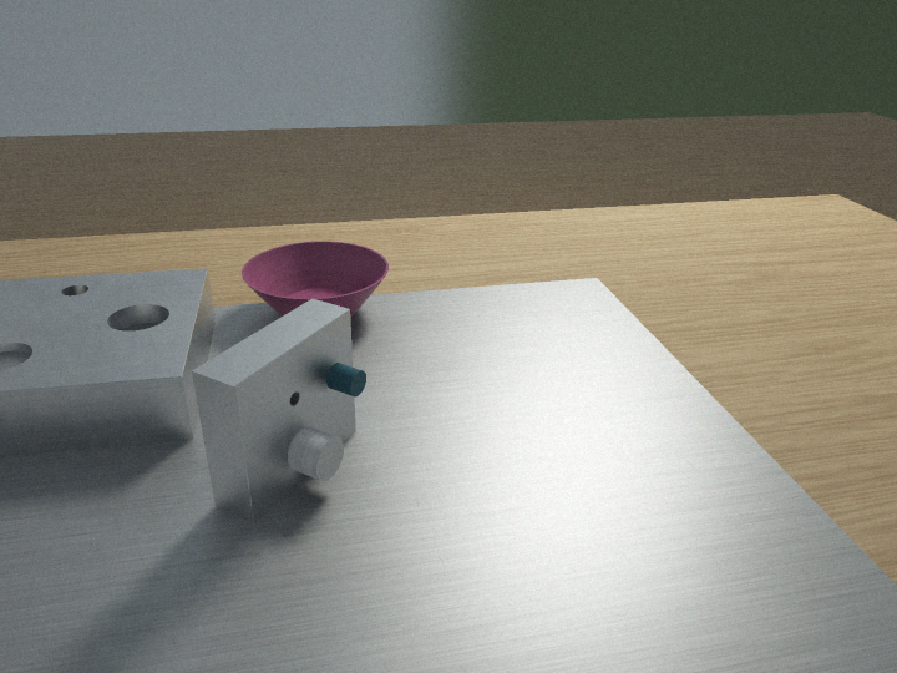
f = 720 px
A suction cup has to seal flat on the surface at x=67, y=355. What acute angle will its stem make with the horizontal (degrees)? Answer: 90
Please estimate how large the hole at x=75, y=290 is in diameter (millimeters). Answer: 17
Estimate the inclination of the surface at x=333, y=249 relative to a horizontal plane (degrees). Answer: 56
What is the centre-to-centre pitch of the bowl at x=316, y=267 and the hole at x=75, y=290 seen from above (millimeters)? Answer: 166
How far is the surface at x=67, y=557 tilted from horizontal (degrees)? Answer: 0
